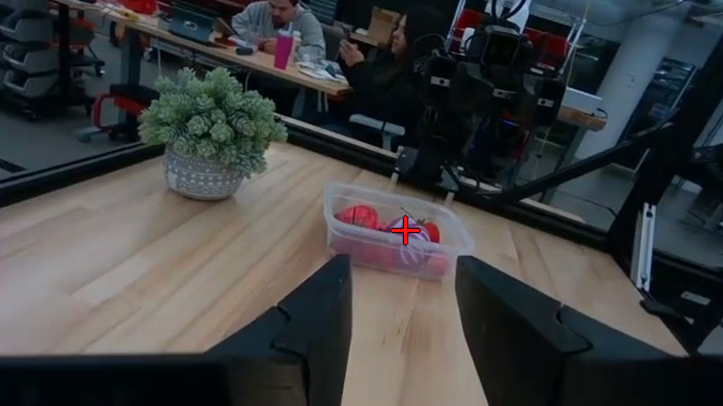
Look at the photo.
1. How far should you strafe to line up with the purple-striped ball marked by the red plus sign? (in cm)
right by 3.1
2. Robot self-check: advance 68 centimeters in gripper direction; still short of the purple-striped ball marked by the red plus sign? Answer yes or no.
No.
